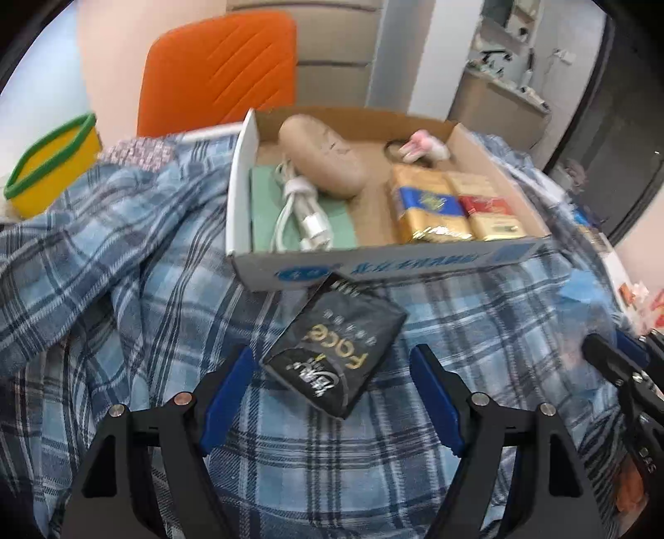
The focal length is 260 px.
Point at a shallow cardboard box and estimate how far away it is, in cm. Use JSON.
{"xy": [367, 129], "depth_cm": 24.3}
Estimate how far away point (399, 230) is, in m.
0.18
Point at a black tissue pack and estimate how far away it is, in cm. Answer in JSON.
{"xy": [326, 356], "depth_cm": 11.0}
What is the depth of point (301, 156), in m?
0.15
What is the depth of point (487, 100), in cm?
88.7
